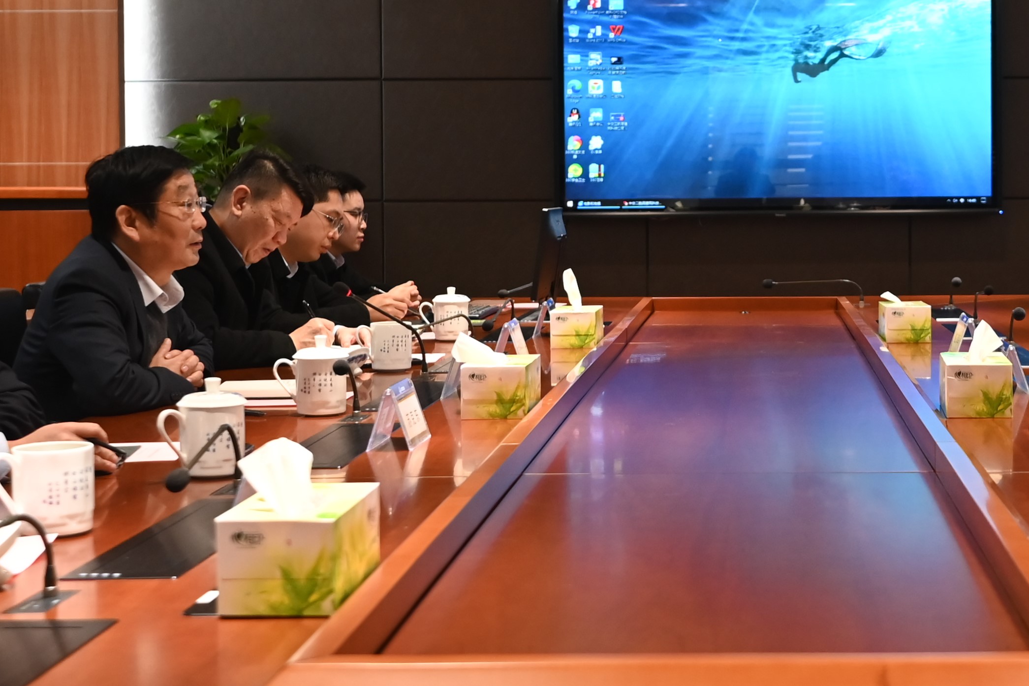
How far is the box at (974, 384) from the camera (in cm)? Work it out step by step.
Opposite edges: (940, 384), (1016, 384)
True size ≈ 14.2 cm
Size in pixels = 1016 - 940 = 76 px
Focal length ≈ 1770 px
Depth = focal length * true size / size in pixels = 1770 * 14.2 / 76 = 330.7 cm
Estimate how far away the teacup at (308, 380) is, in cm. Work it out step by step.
Opposite edges: (272, 367), (353, 367)
True size ≈ 14.7 cm
Size in pixels = 353 - 272 = 81 px
Depth = focal length * true size / size in pixels = 1770 * 14.7 / 81 = 321.2 cm
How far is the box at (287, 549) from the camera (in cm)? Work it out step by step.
Opposite edges: (217, 551), (379, 551)
True size ≈ 16.7 cm
Size in pixels = 379 - 217 = 162 px
Depth = focal length * true size / size in pixels = 1770 * 16.7 / 162 = 182.5 cm
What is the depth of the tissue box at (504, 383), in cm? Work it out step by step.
Opposite edges: (459, 387), (541, 387)
True size ≈ 15.2 cm
Size in pixels = 541 - 459 = 82 px
Depth = focal length * true size / size in pixels = 1770 * 15.2 / 82 = 328.1 cm
